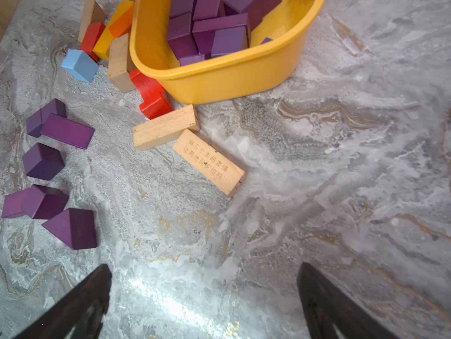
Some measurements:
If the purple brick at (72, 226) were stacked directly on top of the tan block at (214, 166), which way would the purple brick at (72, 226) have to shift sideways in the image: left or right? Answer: right
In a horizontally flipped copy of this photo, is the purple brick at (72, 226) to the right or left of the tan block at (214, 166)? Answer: right
